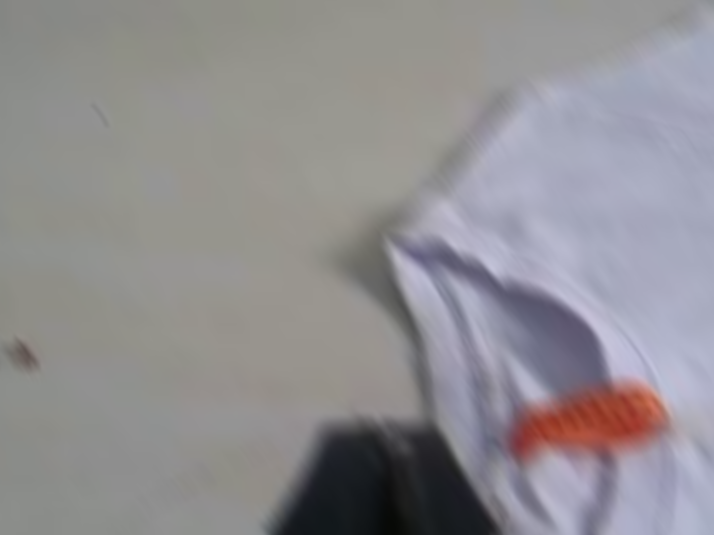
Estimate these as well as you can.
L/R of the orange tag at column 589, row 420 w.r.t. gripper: right
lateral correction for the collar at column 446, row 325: right
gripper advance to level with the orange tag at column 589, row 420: 19.1 centimetres
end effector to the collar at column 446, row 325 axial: 25.4 centimetres
